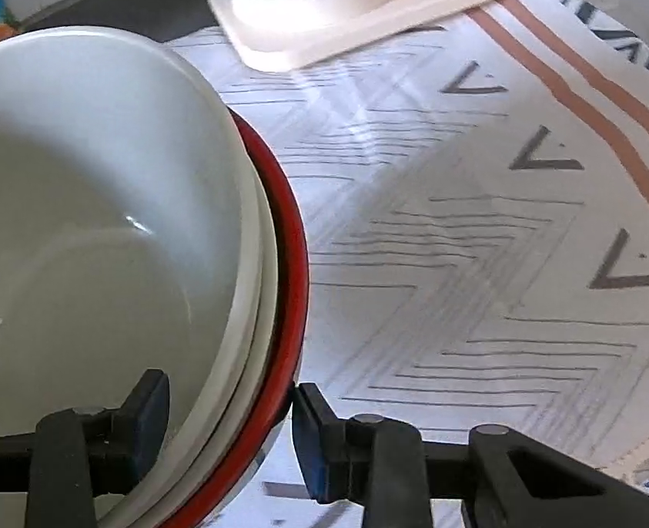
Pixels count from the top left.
- Estimate the camera's range to the point at x=74, y=434. No need to be exact. Tell me briefly.
- The camera sees the point at x=74, y=434 at a depth of 80 mm.
- Could you estimate how far the point at x=594, y=77 is from the camera? No need to be exact. Tell me briefly.
- The camera is separated from the point at x=594, y=77 by 361 mm.
- Quick one: depth of the point at x=292, y=49? No need to be exact. Tell me briefly.
- From the viewpoint of this photo, the point at x=292, y=49 is 388 mm away.
- Guess how far the point at x=161, y=522 is from the lens. No need to be exact. Tell me briefly.
- Along the camera's viewing axis, the point at x=161, y=522 is 96 mm out.
